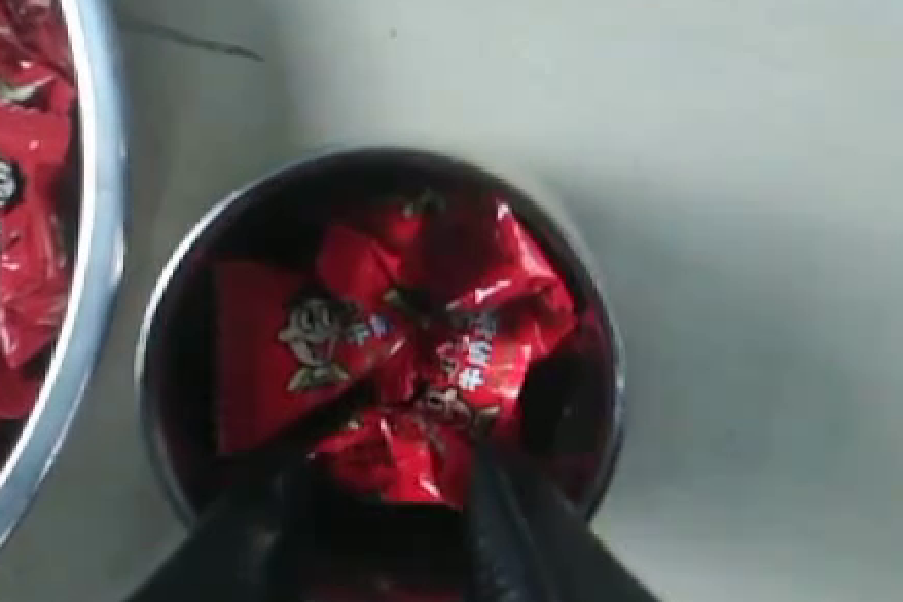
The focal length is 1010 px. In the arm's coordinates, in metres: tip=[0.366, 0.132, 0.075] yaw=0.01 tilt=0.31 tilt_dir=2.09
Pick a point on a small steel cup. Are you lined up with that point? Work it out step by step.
Small steel cup: at (385, 566)
Where the gripper would land: (422, 428)
Error right in the picture ≈ -0.003 m
Error up in the picture ≈ -0.018 m
Picture right, in the arm's axes = (cos(yaw), sin(yaw)) = (cos(0.01), sin(0.01)) = (1.000, 0.010)
Picture up, in the arm's axes = (-sin(yaw), cos(yaw)) = (-0.010, 1.000)
Move = error right × picture right + error up × picture up = -0.003 × (1.000, 0.010) + (-0.018) × (-0.010, 1.000) = (-0.003, -0.018) m
New position = tip + move = (0.366, 0.132) + (-0.003, -0.018) = (0.363, 0.114) m
Length of the move = √((-0.003)² + (-0.018)²) = 0.018 m
Lined up (within 0.02 m)? 0.018 < 0.02, so yes
